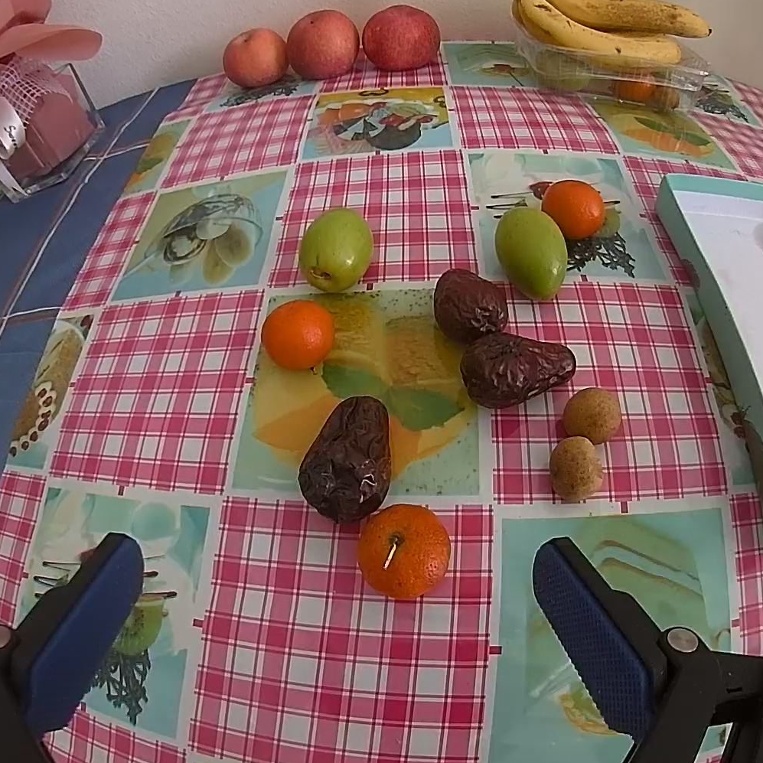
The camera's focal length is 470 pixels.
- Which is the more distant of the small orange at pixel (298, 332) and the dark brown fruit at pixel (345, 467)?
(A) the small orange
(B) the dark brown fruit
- (A) the small orange
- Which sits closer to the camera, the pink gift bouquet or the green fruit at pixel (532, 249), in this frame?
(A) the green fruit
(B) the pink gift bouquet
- (A) the green fruit
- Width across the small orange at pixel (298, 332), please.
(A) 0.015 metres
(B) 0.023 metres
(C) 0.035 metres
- (C) 0.035 metres
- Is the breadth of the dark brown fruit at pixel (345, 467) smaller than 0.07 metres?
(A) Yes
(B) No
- (A) Yes
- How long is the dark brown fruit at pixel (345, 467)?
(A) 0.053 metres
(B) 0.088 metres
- (A) 0.053 metres
